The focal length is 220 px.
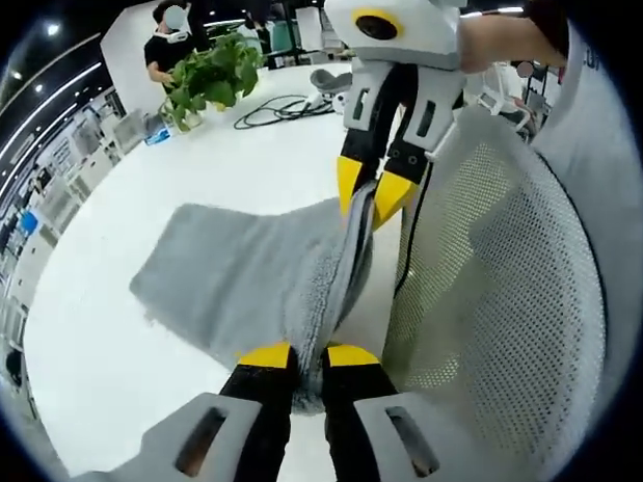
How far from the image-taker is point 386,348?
0.20 metres

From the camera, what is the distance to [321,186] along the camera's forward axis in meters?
0.34

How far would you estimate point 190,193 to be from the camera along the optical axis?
0.37m

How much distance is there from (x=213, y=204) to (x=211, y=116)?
1.974 ft

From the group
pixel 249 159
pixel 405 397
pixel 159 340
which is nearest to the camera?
pixel 405 397

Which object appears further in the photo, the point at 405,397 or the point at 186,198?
the point at 186,198

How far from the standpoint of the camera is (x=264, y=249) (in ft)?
0.85

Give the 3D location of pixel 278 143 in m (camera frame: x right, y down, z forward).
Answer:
(-0.093, -0.213, 0.444)

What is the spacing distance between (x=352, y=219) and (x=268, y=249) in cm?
14.7

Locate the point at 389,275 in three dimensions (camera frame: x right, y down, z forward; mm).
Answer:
(75, 39, 236)

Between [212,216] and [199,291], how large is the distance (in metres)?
0.12

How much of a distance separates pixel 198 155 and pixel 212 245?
0.35 m

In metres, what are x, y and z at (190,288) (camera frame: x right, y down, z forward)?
(-0.162, 0.058, 0.234)

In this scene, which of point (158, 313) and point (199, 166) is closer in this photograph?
point (158, 313)

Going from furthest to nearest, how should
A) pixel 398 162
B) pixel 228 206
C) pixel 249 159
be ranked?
1. pixel 249 159
2. pixel 228 206
3. pixel 398 162

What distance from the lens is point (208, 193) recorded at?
36.3 centimetres

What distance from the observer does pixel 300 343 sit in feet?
0.33

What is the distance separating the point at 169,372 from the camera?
0.585ft

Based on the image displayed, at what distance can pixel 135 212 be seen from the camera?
0.38 metres

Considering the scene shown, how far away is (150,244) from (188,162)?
263mm

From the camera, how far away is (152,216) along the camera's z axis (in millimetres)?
352

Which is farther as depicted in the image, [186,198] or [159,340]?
[186,198]

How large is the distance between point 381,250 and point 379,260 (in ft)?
0.04
